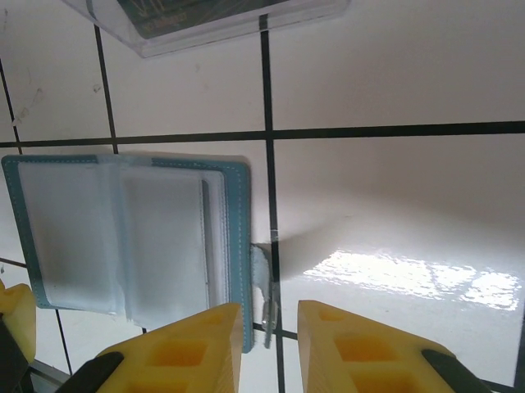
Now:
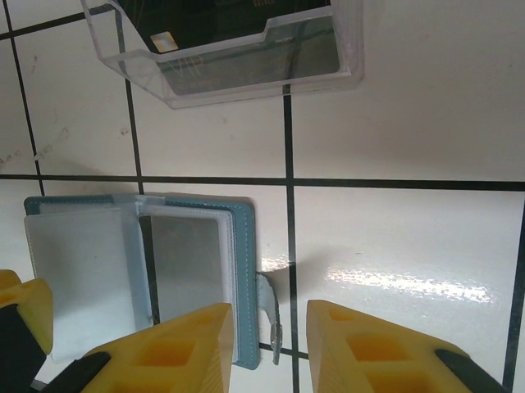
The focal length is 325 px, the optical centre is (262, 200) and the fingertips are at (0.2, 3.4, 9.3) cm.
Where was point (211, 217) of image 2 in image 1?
[201, 179]
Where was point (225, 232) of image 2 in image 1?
[216, 197]
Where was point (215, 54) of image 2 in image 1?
out of view
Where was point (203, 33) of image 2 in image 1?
out of view
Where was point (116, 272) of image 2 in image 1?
[100, 239]
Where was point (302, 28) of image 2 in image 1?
out of view
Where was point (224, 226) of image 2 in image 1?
[215, 189]
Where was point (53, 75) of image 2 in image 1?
[24, 30]
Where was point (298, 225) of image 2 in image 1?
[279, 187]
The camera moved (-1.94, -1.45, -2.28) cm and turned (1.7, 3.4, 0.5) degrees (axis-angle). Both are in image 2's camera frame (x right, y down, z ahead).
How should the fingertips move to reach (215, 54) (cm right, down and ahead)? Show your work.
Match in image 1: out of view, so can't triangulate
Estimated depth ≈ 12.9 cm
Right of the camera = (x - centre x) × depth / focal length = (215 - 262) × 12.9 / 325 = -1.9 cm
Down from the camera = (y - centre y) × depth / focal length = (54 - 200) × 12.9 / 325 = -5.8 cm
From the fingertips = (right, down, depth) - fingertips = (-1.9, -5.8, 12.9) - (0.2, 3.4, 9.3) = (-2.1, -9.2, 3.6) cm
Between the fingers? no
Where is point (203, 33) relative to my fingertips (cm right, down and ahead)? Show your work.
Match in image 1: out of view, so can't triangulate
Estimated depth ≈ 13.7 cm
Right of the camera = (x - centre x) × depth / focal length = (203 - 262) × 13.7 / 325 = -2.5 cm
Down from the camera = (y - centre y) × depth / focal length = (33 - 200) × 13.7 / 325 = -7.0 cm
From the fingertips = (right, down, depth) - fingertips = (-2.5, -7.0, 13.7) - (0.2, 3.4, 9.3) = (-2.7, -10.4, 4.4) cm
Between the fingers? no
